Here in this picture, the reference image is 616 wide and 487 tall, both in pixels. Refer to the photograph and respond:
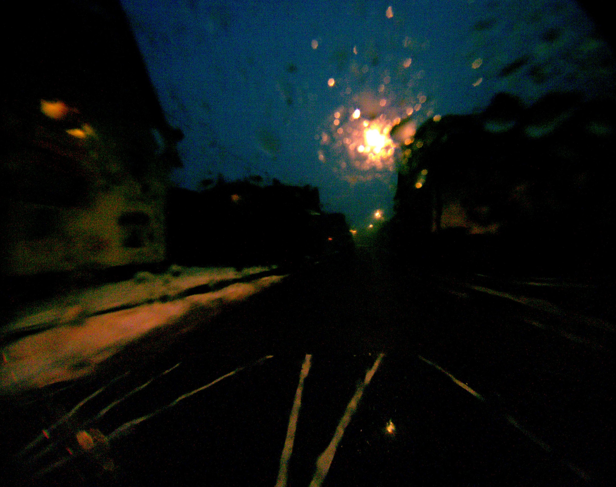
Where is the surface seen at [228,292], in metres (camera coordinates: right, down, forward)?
(-2.44, 1.41, 6.53)

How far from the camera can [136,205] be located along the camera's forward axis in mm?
8501

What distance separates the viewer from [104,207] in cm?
705

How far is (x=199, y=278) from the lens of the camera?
8.62 meters

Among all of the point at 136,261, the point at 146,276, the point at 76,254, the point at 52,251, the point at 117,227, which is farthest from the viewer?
the point at 146,276

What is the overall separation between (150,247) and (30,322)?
18.6 ft

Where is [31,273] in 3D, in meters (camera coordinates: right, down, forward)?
(-6.57, 0.65, 5.12)

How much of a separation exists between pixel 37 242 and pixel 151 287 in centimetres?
266

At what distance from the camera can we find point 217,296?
6178 mm

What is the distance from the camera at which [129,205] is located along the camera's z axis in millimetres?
8102

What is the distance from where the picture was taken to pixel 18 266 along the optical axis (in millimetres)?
4875

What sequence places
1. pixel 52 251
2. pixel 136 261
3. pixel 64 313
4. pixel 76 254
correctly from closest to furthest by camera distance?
pixel 64 313, pixel 52 251, pixel 76 254, pixel 136 261

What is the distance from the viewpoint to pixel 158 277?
9625 millimetres

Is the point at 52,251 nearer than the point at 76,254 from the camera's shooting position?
Yes

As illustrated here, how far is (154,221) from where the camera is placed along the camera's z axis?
9.68 meters

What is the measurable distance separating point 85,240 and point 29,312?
233 cm

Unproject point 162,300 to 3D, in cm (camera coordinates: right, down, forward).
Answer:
(-395, 147, 583)

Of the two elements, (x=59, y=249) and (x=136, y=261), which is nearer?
(x=59, y=249)

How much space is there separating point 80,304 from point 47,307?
2.69ft

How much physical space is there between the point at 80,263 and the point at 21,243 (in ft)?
4.86

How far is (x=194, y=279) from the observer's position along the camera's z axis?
28.0ft

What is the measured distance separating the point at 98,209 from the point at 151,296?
3614mm

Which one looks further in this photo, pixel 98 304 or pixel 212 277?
pixel 212 277
